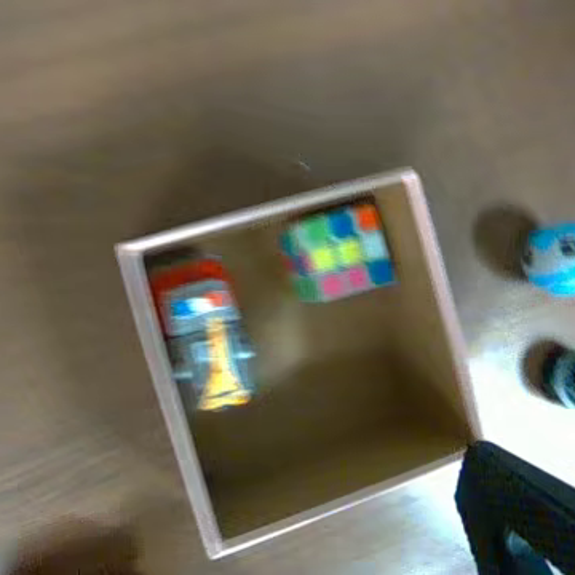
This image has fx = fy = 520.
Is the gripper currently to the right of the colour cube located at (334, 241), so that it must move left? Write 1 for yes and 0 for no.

0

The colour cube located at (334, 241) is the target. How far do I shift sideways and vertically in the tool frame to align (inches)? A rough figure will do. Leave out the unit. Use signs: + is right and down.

(3, 2)

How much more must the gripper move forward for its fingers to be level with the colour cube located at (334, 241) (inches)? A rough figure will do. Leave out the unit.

10

